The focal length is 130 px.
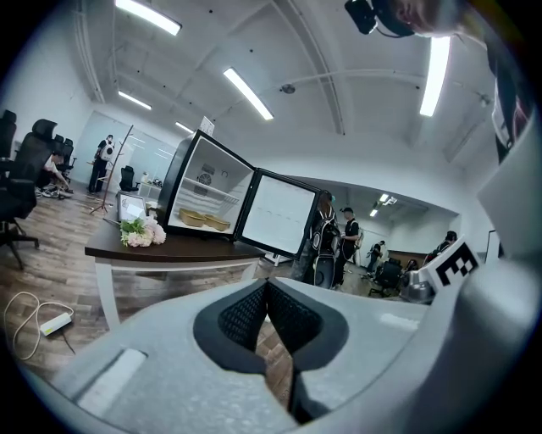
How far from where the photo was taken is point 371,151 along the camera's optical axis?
85.85 inches

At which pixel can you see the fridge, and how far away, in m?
(203,195), 0.783 m

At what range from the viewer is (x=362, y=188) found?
91.04 inches

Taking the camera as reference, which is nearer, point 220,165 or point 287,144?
point 220,165

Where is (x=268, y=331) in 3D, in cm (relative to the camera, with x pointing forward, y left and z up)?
(90.4, 0.2, -104.1)

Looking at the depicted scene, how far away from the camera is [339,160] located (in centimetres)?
255.2

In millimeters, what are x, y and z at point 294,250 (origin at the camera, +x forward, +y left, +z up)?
(733, -154, -209)

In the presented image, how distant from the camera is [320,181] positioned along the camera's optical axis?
2.812m

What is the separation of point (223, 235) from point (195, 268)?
300 mm

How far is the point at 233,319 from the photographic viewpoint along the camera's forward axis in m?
0.064

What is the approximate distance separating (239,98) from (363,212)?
254.49 inches

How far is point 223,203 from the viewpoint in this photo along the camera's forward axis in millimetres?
878

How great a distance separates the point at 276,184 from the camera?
30.17 inches

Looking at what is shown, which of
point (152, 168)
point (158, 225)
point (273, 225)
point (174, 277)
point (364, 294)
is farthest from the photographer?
point (152, 168)

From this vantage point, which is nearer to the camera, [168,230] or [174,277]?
[168,230]

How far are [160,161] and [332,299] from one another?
5.204 m

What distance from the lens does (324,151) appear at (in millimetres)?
2765

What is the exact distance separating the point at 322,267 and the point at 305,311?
59.96 inches
